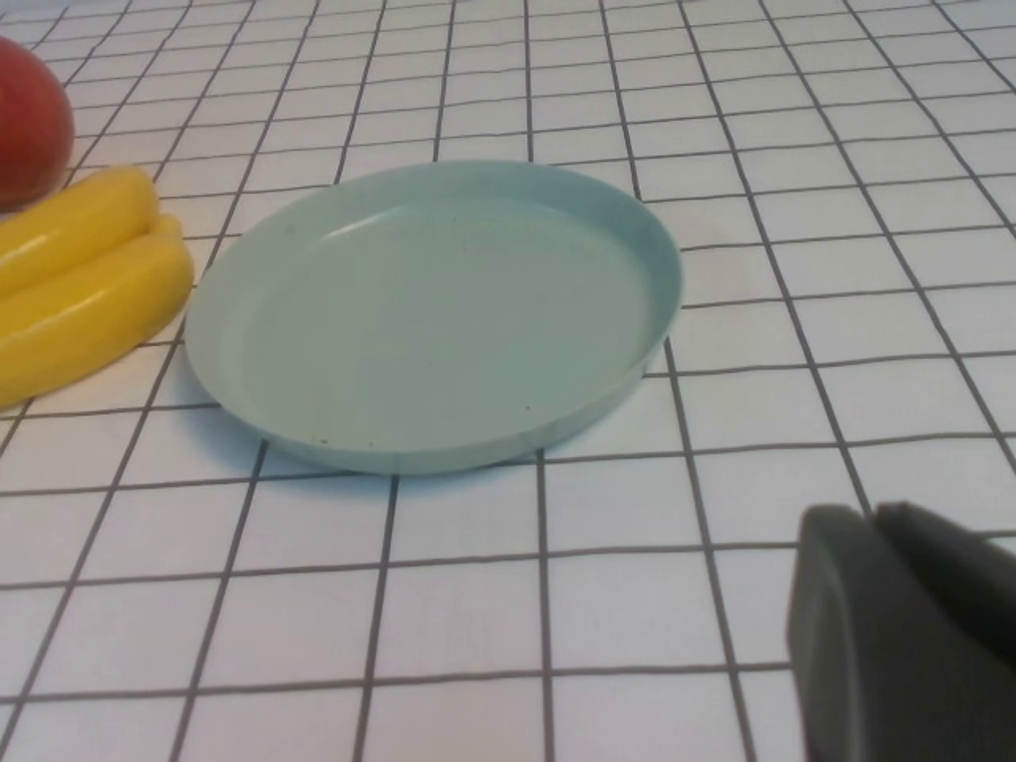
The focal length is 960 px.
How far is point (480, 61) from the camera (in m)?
0.59
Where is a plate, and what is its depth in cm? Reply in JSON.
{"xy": [429, 318], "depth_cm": 38.5}
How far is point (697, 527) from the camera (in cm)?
29.4
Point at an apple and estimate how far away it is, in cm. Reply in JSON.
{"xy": [37, 118], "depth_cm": 42.0}
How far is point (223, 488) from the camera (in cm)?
32.7
